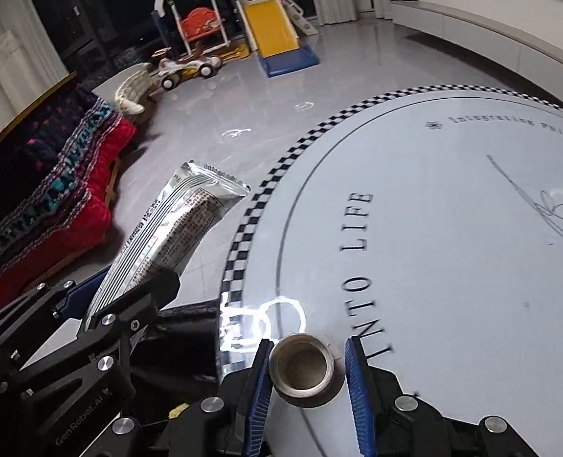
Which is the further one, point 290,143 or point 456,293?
point 290,143

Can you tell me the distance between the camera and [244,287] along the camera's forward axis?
0.909ft

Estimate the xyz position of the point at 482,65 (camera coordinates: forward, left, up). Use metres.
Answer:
(1.490, -1.296, 1.182)

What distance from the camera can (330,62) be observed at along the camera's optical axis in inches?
71.79

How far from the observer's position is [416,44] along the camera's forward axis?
1893mm

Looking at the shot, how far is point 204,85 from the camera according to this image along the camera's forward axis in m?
2.15

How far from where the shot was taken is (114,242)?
1107 millimetres

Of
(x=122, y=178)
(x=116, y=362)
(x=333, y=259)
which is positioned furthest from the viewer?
(x=122, y=178)

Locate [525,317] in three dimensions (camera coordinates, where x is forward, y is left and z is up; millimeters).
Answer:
(181, -202, -67)

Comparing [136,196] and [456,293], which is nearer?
[456,293]

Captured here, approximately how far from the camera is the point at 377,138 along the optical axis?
382 millimetres

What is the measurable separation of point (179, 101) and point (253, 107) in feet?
2.79

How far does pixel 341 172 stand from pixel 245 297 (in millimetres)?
186

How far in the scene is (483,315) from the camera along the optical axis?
0.20 meters

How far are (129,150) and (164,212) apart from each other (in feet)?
5.96

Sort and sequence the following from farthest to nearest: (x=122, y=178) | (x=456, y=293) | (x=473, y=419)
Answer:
1. (x=122, y=178)
2. (x=456, y=293)
3. (x=473, y=419)

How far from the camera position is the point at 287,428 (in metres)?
0.18

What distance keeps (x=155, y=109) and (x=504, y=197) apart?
2.42 metres

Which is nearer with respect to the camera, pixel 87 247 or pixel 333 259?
pixel 333 259

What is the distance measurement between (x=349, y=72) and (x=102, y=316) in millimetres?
1877

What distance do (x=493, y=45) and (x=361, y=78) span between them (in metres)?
0.79

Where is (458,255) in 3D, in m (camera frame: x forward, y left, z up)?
(0.239, -0.160, -0.021)

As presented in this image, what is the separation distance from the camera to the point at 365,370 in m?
0.09
